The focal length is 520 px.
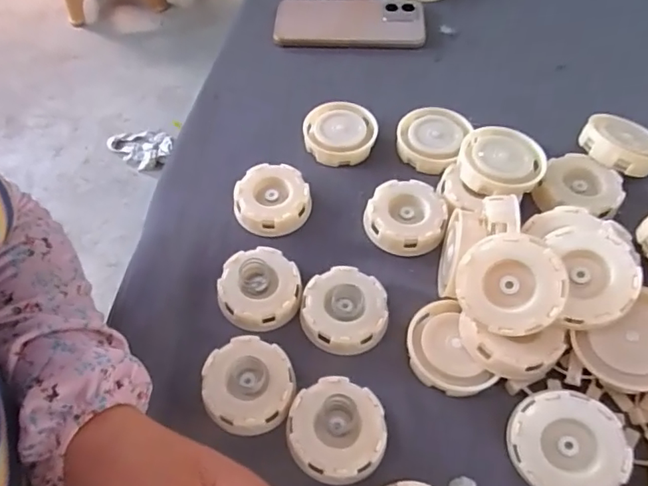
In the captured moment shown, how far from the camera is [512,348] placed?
35.8cm

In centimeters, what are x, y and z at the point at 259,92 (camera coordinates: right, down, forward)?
(-6.9, -16.0, 54.7)

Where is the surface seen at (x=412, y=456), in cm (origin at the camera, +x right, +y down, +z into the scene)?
(5.9, 14.4, 35.7)

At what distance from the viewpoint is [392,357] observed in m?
0.393

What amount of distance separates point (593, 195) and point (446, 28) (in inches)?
10.37

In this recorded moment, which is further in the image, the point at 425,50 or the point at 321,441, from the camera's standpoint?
the point at 425,50

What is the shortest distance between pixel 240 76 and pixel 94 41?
1385 mm

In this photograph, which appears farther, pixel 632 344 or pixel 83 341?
pixel 632 344

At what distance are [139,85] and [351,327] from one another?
1376 mm

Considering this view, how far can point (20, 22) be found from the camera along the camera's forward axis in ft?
5.590

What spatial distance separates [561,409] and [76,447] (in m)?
0.288

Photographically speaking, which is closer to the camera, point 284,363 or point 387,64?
point 284,363

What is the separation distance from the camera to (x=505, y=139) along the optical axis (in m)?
0.450

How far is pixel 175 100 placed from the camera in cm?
147.7

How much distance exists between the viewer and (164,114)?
146.9 centimetres

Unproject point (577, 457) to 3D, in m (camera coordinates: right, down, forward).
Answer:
(0.158, 0.134, 0.343)

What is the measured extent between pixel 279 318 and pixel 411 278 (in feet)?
0.376

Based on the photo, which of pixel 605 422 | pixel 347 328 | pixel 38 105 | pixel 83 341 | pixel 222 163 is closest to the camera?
pixel 83 341

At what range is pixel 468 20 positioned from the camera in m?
0.594

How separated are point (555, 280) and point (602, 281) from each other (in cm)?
4.0

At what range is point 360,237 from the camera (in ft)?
1.468

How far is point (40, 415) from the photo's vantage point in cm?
25.2

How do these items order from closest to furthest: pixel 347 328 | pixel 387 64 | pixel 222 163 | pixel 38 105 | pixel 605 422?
pixel 605 422, pixel 347 328, pixel 222 163, pixel 387 64, pixel 38 105
